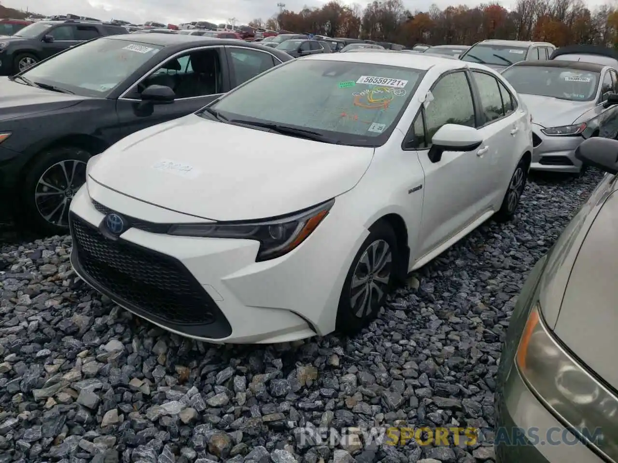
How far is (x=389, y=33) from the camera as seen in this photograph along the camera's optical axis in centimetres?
5847

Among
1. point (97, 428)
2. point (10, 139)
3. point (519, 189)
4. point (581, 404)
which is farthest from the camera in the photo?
point (519, 189)

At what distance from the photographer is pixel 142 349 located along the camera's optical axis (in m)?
2.79

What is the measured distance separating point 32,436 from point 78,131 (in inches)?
99.7

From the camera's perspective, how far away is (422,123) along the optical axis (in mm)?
3227

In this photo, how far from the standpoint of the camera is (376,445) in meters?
2.30

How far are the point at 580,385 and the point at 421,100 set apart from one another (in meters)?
2.17

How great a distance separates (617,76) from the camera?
335 inches

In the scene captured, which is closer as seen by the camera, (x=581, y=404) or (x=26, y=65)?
(x=581, y=404)

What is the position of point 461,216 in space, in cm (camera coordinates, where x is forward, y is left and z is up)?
(385, -115, 11)

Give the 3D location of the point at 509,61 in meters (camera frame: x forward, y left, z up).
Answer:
(11.77, -4.60, 3.90)

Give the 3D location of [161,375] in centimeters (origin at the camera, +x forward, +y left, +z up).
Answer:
(262, 76, -74)

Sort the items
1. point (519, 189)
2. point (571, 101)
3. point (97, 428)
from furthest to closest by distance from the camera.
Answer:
point (571, 101), point (519, 189), point (97, 428)

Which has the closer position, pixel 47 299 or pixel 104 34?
pixel 47 299

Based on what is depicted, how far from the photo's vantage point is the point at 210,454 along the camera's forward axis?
7.24 ft

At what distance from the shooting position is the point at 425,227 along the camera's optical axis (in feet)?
10.8

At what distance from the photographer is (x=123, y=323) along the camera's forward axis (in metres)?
2.99

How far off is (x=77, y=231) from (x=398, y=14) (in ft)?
213

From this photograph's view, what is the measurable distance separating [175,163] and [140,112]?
1.86 metres

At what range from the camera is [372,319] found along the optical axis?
10.2 feet

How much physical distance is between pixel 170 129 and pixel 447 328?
2.20m

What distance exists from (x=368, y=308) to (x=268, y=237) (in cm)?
92

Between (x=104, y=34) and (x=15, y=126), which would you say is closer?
(x=15, y=126)
